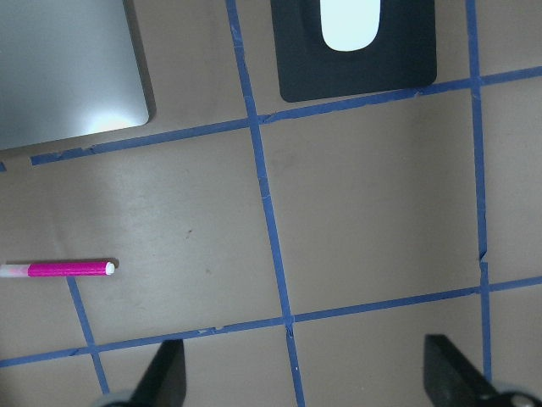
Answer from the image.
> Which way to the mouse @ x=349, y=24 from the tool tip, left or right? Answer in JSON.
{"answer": "right"}
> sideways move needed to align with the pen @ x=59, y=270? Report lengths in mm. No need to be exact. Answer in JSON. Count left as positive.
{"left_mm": 258}
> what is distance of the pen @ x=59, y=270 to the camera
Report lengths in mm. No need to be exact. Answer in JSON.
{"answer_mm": 453}
